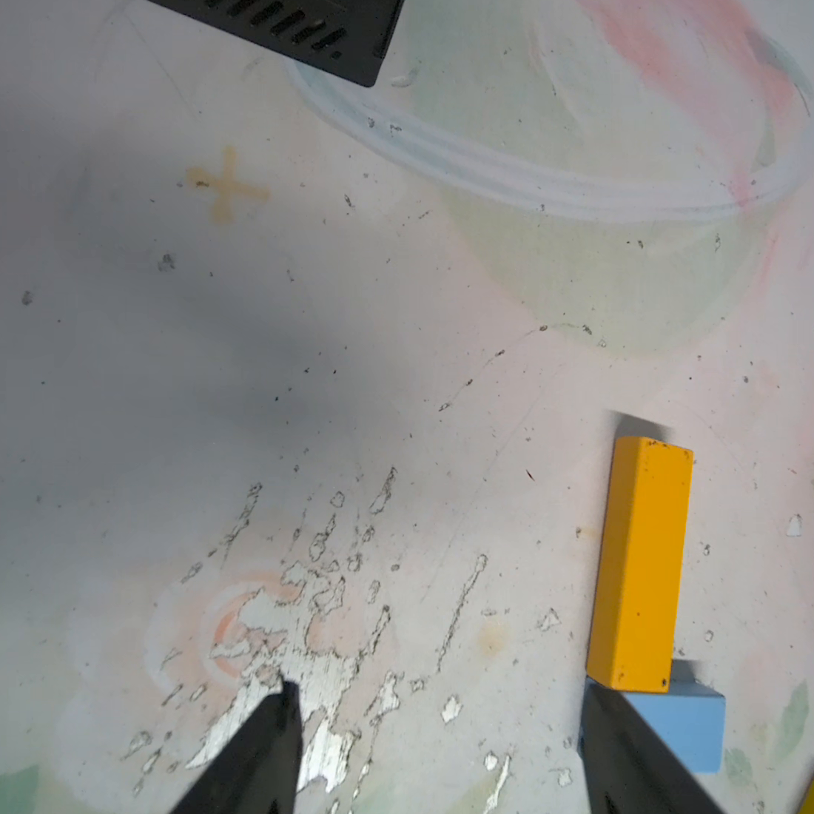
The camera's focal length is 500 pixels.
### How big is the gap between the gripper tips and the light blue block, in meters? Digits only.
0.151

